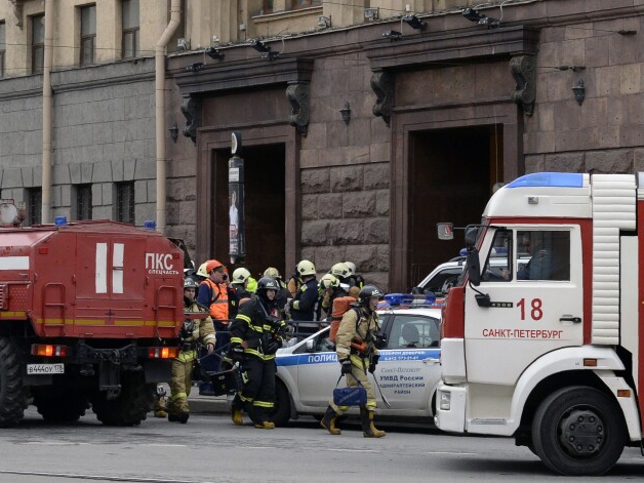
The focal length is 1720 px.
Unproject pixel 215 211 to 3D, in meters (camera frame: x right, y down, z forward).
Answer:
(-2.11, -0.59, 34.19)

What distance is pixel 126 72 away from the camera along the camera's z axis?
35.6 meters

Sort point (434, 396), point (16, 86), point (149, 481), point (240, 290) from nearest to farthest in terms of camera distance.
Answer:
point (149, 481)
point (434, 396)
point (240, 290)
point (16, 86)

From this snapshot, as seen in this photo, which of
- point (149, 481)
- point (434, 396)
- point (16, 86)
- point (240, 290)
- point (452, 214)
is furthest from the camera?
point (16, 86)

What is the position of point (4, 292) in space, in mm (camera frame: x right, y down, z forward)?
(-3539, 572, 19149)

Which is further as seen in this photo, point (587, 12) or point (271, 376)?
point (587, 12)

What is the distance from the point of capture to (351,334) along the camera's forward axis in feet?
60.9

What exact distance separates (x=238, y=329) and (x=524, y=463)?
5058mm

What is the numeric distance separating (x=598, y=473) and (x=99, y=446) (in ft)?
17.3

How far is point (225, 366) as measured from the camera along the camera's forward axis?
20.9 metres

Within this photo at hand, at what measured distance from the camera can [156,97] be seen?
114 feet

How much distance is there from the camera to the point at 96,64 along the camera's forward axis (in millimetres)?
36512

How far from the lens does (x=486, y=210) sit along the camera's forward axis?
15.2 m

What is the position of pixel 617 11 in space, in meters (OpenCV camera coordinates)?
(4.49, -3.48, 26.02)

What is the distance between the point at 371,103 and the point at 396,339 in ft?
38.1

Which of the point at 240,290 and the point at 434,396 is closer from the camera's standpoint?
the point at 434,396

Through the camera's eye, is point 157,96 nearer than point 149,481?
No

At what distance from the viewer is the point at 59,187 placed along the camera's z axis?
37.7 m

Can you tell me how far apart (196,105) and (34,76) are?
580 centimetres

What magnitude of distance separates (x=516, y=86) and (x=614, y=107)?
1989 millimetres

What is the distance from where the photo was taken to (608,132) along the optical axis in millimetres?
26333

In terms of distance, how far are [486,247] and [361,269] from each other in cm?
1557

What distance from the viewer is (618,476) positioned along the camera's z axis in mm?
14681
